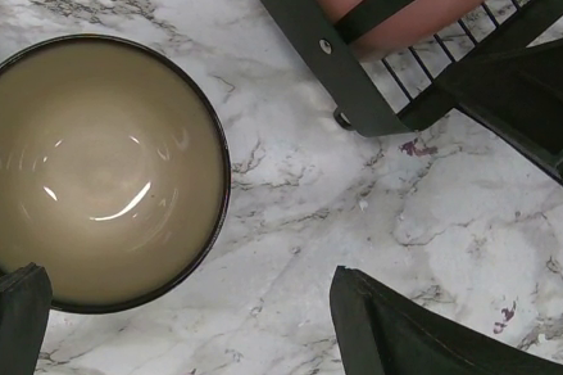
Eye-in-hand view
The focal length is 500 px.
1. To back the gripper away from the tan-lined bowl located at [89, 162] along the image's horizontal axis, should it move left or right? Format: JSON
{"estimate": "right"}
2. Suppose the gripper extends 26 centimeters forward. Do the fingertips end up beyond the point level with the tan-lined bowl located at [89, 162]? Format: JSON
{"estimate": true}
